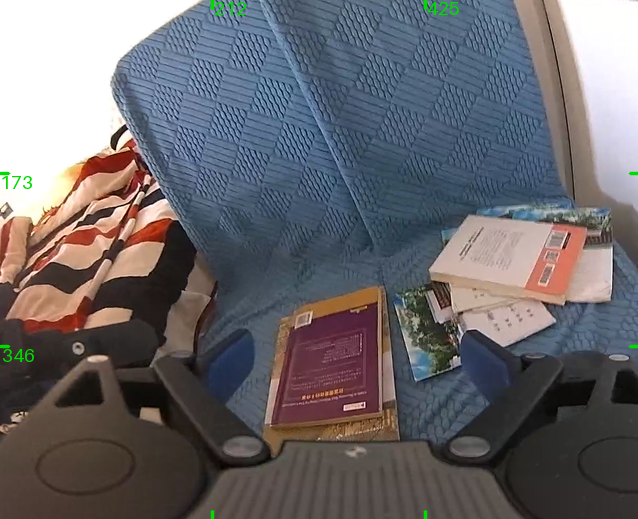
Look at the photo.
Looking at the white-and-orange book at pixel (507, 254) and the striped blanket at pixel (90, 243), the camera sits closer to the white-and-orange book.
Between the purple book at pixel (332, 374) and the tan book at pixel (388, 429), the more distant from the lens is the purple book.
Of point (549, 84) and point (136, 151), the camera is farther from point (136, 151).
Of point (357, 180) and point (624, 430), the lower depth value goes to point (624, 430).
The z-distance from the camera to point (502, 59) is 48.2 centimetres.
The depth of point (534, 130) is 53.5 centimetres.
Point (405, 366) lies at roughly 49.4 centimetres from the camera.
